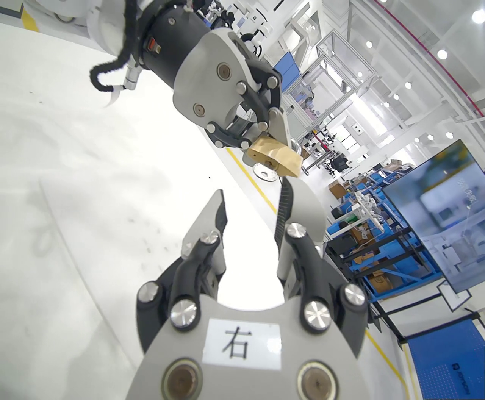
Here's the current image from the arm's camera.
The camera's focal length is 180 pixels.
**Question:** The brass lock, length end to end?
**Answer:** 4.7 centimeters.

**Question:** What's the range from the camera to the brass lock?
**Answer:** 15.2 centimeters.

